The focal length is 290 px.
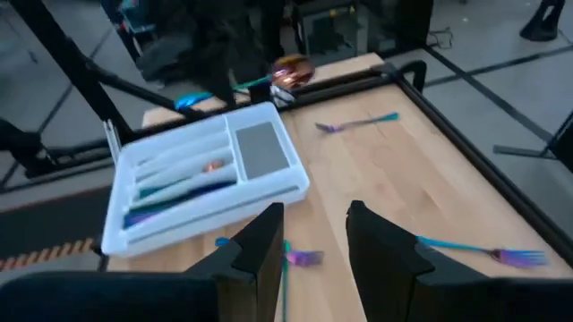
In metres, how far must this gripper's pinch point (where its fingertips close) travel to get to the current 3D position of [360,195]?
0.464

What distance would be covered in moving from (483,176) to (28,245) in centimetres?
225.8

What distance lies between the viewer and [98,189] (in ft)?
6.357

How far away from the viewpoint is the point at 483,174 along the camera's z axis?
53.6cm

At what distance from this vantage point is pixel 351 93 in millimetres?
784

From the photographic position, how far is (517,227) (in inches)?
18.09

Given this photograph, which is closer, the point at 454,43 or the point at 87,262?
the point at 87,262

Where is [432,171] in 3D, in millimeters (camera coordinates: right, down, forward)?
(284, 16, 563)

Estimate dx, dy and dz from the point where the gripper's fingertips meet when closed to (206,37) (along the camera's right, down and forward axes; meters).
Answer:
(-0.103, -0.163, 0.222)

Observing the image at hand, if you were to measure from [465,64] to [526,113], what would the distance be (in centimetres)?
67.0

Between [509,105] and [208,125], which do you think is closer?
[208,125]

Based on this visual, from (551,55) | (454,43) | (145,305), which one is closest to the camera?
(145,305)

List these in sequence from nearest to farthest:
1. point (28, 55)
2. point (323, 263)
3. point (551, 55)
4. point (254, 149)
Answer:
point (323, 263) → point (254, 149) → point (551, 55) → point (28, 55)

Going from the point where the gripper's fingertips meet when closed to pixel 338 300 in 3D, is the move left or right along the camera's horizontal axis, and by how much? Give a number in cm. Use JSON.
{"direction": "right", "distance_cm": 6.6}

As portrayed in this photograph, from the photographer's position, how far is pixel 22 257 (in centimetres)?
162.8

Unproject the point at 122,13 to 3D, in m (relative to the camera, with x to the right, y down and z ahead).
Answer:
(-1.304, -1.179, 2.269)

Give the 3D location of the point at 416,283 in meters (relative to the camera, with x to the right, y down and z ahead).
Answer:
(0.026, 0.024, 0.058)

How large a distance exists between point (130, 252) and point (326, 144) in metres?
0.450

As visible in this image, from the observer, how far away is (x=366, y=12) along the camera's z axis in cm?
234.0

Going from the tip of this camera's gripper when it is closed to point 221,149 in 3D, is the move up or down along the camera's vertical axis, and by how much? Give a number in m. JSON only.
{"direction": "up", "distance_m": 0.048}

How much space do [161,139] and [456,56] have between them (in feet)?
8.244

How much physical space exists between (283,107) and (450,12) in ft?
10.083

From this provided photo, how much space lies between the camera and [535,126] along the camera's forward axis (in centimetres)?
171.1

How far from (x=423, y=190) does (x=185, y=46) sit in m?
0.463

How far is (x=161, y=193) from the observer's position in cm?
60.6

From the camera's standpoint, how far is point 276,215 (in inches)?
3.56

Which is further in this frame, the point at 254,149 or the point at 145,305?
the point at 254,149
